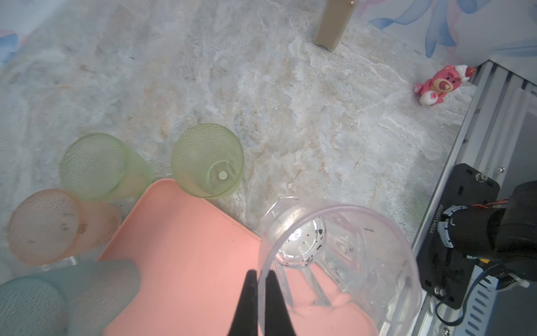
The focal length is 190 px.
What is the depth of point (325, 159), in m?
0.308
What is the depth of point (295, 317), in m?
0.110
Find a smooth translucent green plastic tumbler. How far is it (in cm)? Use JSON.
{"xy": [103, 170], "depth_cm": 21.5}
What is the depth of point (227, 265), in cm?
27.1
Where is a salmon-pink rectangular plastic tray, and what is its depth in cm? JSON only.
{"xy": [193, 251], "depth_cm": 27.2}
